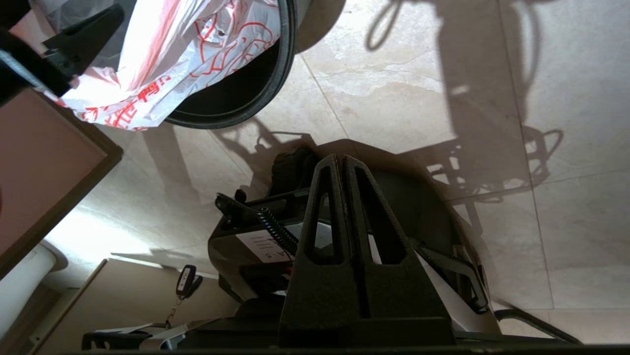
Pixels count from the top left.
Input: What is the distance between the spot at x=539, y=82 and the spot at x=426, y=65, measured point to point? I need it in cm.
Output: 17 cm
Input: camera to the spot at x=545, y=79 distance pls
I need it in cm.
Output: 49 cm
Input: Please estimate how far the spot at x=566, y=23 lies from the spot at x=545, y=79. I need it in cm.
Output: 8 cm
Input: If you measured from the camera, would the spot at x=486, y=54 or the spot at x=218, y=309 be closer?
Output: the spot at x=486, y=54
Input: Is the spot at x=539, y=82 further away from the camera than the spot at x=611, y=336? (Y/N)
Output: N
